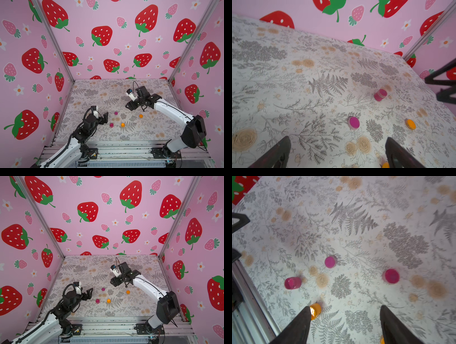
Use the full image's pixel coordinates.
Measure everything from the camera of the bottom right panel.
Q: How big is the sideways gap from the hand to the lid near (392,276), and which way?
A: 11.0 centimeters to the right
Q: Moving forward 8 centimeters along where it's aimed, does the hand stay short of the open pink pot near (292,282)? (Y/N)
A: Y
Q: Please tell me the depth of the lid near (392,276) as seen from the camera.
A: about 22.1 centimeters
Q: Relative to my gripper, is the open pink pot near (292,282) on the left or the right?
A: left
